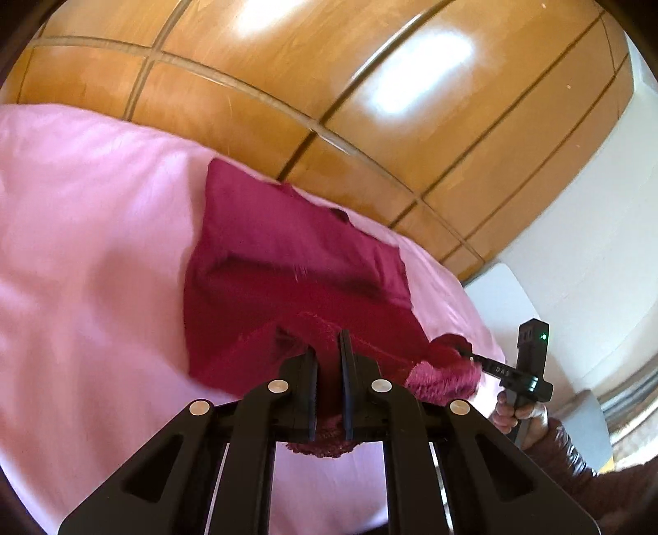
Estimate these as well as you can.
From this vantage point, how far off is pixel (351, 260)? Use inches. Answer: about 15.3 inches
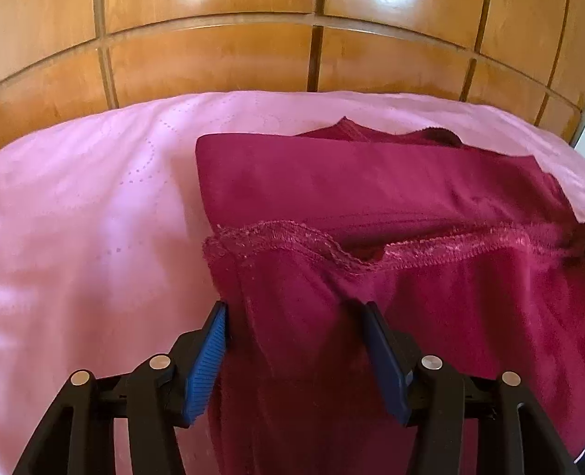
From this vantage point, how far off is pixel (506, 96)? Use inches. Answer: about 21.0 inches
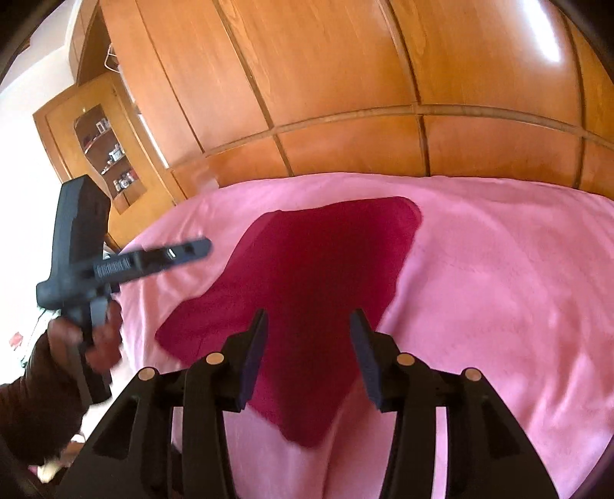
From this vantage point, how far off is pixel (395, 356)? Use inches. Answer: about 3.0 inches
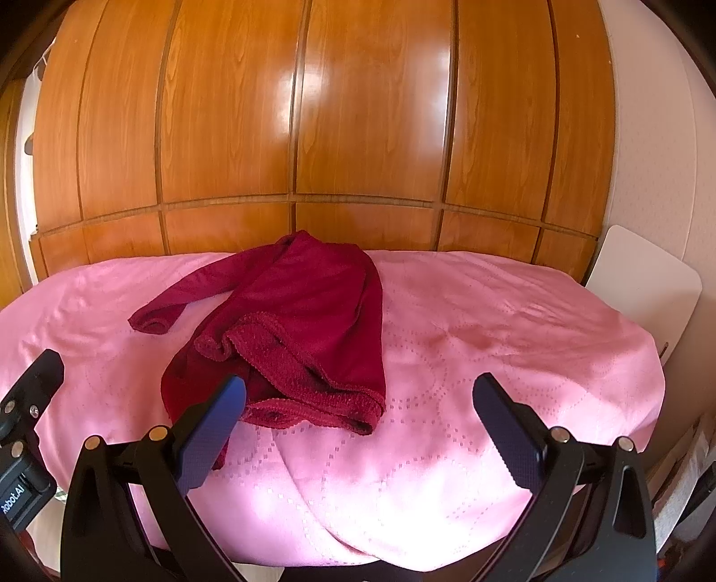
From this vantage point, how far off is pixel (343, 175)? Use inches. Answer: about 24.7 inches
